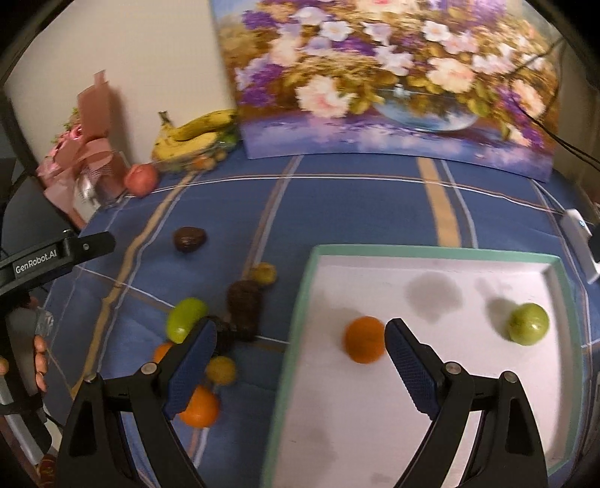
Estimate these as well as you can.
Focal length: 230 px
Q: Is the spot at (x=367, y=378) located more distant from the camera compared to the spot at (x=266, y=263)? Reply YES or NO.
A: NO
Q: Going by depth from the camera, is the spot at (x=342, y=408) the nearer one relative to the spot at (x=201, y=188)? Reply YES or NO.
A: YES
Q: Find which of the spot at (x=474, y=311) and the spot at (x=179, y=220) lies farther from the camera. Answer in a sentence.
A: Of the spot at (x=474, y=311) and the spot at (x=179, y=220), the more distant from the viewpoint is the spot at (x=179, y=220).
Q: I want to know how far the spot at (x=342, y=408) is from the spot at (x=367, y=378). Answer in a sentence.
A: Measured in 3D, the distance from the spot at (x=342, y=408) to the spot at (x=367, y=378) is 31 mm.
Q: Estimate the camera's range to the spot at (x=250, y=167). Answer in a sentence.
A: The spot at (x=250, y=167) appears at a camera distance of 372 mm.
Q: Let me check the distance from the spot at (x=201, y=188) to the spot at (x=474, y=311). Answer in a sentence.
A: In the real scene, the spot at (x=201, y=188) and the spot at (x=474, y=311) are separated by 427 mm, point to point.
